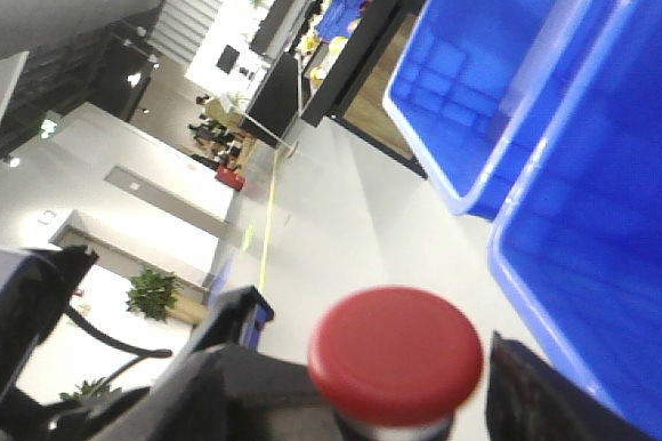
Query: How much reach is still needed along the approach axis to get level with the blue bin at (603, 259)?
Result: 23.6 cm
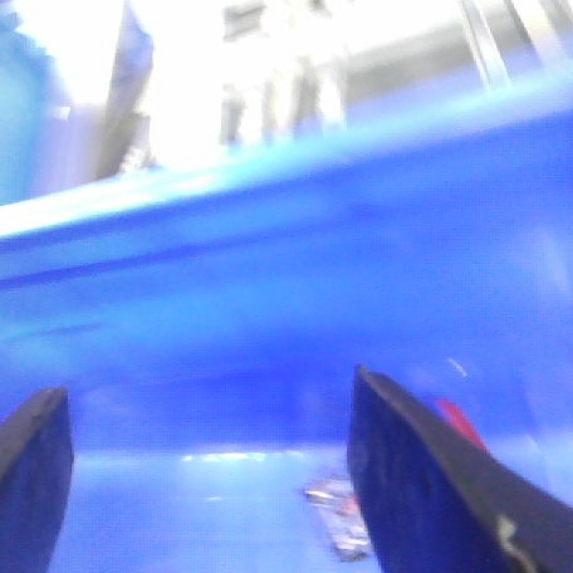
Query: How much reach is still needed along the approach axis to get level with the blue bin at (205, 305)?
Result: 13.1 cm
